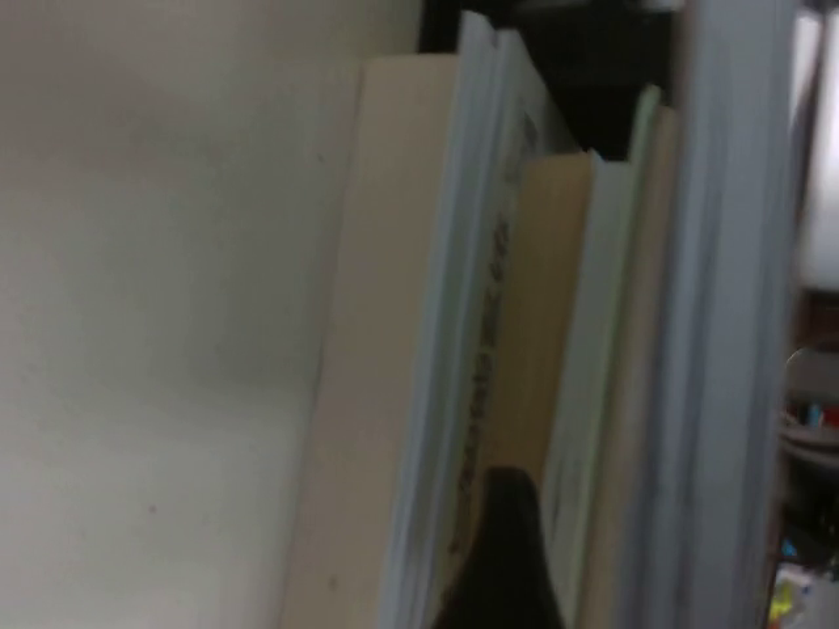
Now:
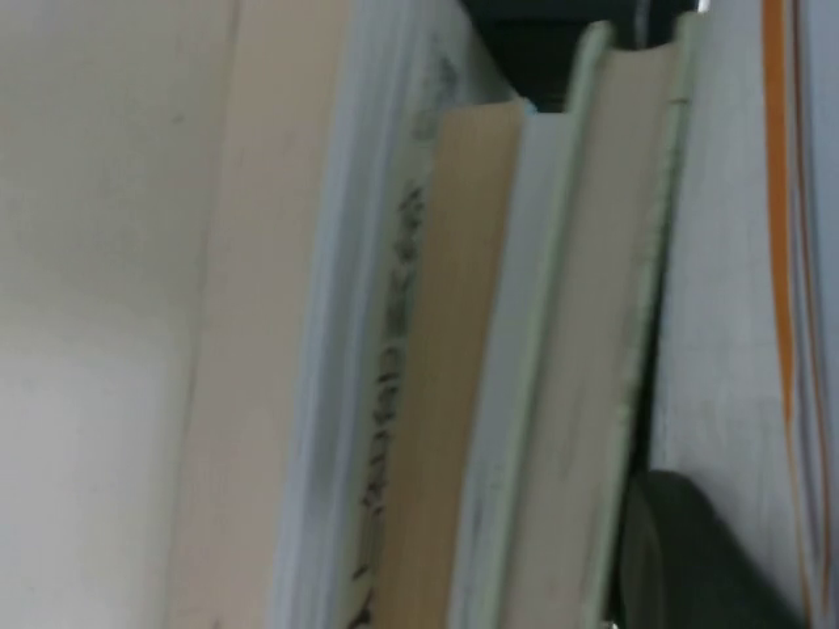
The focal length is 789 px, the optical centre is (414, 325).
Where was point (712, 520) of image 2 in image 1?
on the gripper
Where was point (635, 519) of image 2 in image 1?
on the gripper
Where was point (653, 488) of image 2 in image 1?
on the gripper
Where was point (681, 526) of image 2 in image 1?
on the gripper
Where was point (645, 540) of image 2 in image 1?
on the gripper
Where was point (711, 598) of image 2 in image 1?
on the gripper
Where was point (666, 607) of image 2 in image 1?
on the gripper
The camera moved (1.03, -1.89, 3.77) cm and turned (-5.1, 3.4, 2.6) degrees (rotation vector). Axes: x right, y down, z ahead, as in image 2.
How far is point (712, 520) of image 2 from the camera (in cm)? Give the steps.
Same point in image 1: it moves with the camera, so can't triangulate
Depth ≈ 9.3 cm
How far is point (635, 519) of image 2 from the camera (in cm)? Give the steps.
Same point in image 1: it moves with the camera, so can't triangulate
Depth ≈ 10.6 cm
